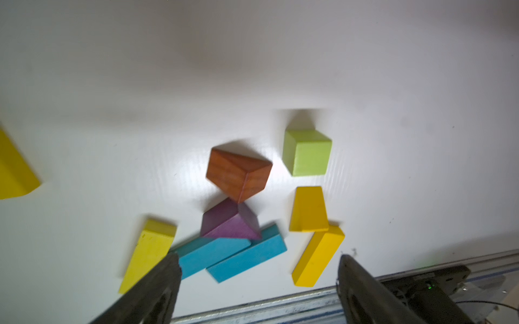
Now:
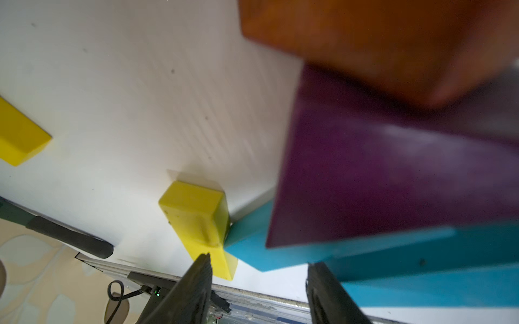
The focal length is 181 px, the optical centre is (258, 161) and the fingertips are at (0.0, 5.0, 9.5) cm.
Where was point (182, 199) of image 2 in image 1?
[156, 228]
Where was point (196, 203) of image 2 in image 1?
[164, 231]
